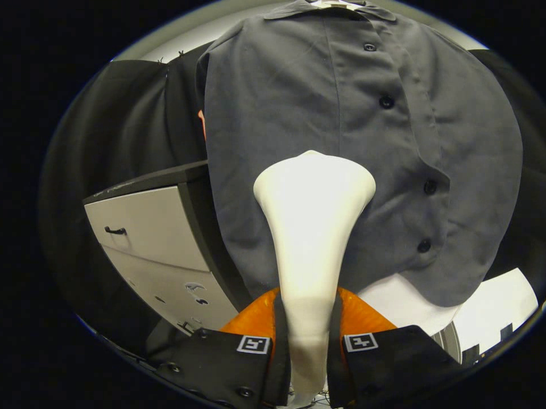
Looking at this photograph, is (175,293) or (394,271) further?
(175,293)

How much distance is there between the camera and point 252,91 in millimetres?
164

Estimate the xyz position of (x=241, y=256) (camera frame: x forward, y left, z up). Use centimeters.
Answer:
(20.4, 3.8, -6.7)

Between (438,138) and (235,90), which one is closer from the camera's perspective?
(438,138)

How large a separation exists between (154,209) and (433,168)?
0.346 m

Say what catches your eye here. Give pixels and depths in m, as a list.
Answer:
- dark grey button-up shirt (292, 113): 0.163 m
- grey cabinet (149, 238): 0.275 m
- white garment steamer (311, 227): 0.116 m

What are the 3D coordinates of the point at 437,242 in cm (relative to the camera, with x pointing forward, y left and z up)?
(14.4, -18.2, -4.9)

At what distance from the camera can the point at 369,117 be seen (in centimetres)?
14.2

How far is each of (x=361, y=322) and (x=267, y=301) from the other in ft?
0.203

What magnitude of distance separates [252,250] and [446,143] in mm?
253

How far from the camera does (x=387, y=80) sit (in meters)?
0.119

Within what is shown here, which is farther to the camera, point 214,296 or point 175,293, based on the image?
point 175,293

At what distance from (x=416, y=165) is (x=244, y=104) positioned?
185 mm

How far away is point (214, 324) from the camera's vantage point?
40.4 cm

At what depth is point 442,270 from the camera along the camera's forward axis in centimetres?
14.7

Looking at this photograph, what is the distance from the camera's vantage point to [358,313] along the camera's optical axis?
79 millimetres

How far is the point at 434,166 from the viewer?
12.6 cm

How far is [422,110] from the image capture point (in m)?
0.119
